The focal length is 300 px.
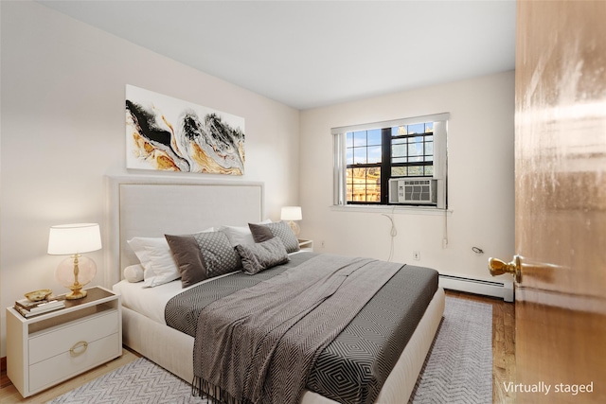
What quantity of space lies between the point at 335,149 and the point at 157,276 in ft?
10.2

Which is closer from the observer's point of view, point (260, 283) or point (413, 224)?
point (260, 283)

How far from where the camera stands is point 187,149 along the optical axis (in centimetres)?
317

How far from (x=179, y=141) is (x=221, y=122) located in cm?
64

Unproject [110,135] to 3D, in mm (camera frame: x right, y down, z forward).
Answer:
(-1682, -579, 2613)

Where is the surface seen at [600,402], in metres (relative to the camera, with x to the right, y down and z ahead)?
(0.23, 0.16, 0.23)

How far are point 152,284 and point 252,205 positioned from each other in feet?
5.73

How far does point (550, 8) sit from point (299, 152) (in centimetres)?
465

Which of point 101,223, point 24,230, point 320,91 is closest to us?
point 24,230

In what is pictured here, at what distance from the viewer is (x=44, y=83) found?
87.1 inches

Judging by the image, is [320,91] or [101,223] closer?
[101,223]

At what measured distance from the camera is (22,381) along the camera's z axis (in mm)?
1793

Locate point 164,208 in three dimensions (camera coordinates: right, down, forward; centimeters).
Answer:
(-134, 6, 288)

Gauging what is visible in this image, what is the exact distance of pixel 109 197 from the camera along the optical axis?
2.54m

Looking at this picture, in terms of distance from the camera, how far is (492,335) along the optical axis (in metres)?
2.56

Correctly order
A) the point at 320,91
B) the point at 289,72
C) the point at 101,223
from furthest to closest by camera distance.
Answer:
the point at 320,91 → the point at 289,72 → the point at 101,223

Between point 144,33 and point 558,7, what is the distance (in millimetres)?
3031

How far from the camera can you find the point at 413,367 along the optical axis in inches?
67.6

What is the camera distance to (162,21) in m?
2.40

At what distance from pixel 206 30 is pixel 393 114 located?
102 inches

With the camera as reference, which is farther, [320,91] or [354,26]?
[320,91]

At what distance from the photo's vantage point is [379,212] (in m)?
4.25

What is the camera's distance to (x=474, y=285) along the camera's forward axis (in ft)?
11.6
